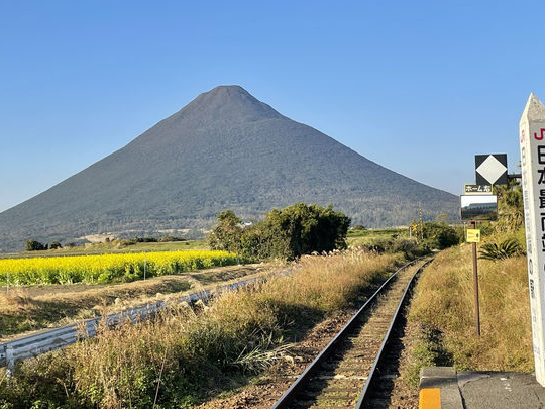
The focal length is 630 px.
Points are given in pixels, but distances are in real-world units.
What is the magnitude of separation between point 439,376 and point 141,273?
2310 cm

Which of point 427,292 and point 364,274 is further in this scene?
point 364,274

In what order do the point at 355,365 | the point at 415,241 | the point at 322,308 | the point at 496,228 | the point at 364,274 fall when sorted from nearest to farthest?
1. the point at 355,365
2. the point at 322,308
3. the point at 364,274
4. the point at 496,228
5. the point at 415,241

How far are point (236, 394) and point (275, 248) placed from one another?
98.3 feet

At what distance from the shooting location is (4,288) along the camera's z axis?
84.1ft

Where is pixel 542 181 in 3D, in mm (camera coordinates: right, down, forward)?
(2973, -255, 6919)

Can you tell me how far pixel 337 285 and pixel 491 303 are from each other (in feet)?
20.4

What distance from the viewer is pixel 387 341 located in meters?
11.6

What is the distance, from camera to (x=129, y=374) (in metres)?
8.05

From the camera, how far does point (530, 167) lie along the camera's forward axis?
6.86 metres

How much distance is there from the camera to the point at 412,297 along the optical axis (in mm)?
19328

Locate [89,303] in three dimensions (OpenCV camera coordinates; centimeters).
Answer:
(-561, 303, 1944)

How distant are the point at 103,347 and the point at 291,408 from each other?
258 cm

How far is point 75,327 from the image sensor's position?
30.4 ft

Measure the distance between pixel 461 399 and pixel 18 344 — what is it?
18.3 feet

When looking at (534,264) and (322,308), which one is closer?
(534,264)

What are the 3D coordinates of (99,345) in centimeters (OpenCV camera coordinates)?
(-226, 185, 829)

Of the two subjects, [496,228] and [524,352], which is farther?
[496,228]

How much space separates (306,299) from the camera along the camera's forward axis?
17.6 metres

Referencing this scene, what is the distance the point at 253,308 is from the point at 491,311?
4929 millimetres

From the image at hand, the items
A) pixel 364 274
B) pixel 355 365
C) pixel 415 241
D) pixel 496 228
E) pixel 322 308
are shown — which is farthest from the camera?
pixel 415 241

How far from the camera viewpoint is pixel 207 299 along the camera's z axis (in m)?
13.5

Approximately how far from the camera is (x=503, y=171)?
9739 millimetres
